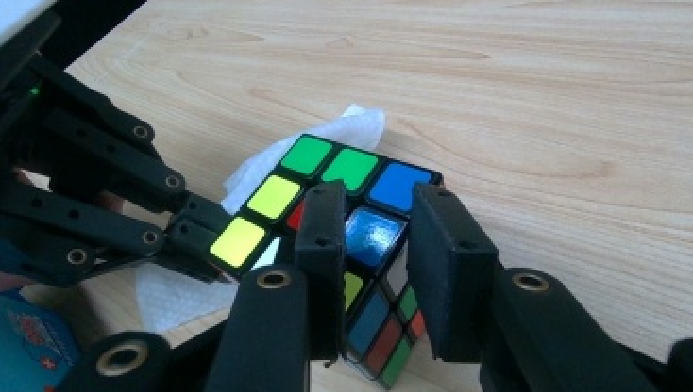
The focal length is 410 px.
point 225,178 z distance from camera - 235 mm
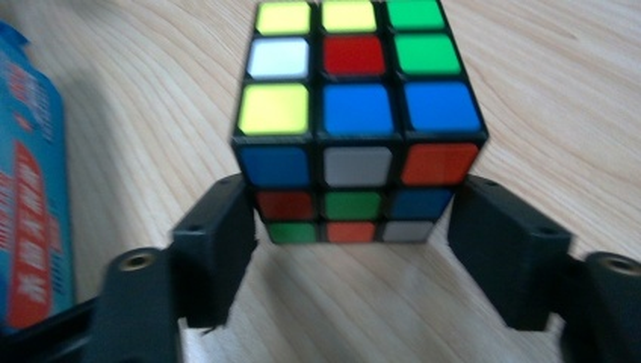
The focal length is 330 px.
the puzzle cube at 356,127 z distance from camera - 61 mm
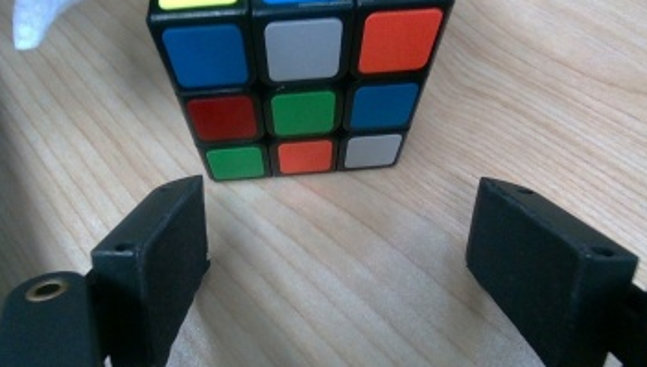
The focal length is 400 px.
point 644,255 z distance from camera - 109 mm
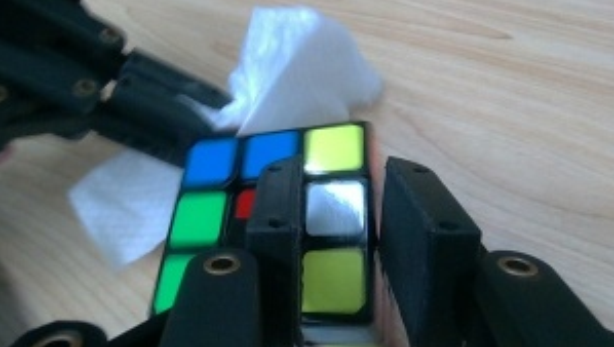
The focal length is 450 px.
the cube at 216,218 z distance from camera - 100 mm
